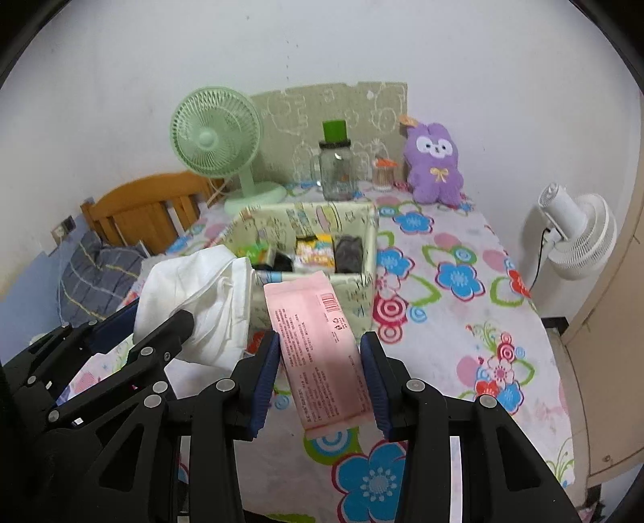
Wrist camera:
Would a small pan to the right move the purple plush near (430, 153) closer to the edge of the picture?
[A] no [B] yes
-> A
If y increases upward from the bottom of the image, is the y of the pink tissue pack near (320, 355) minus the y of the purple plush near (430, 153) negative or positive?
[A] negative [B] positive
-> A
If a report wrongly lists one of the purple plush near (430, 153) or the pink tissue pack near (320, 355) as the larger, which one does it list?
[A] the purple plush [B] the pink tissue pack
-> B
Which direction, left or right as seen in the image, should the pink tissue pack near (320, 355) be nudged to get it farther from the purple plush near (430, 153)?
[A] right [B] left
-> B
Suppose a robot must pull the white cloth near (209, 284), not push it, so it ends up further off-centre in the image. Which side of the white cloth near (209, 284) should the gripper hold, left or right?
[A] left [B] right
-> A
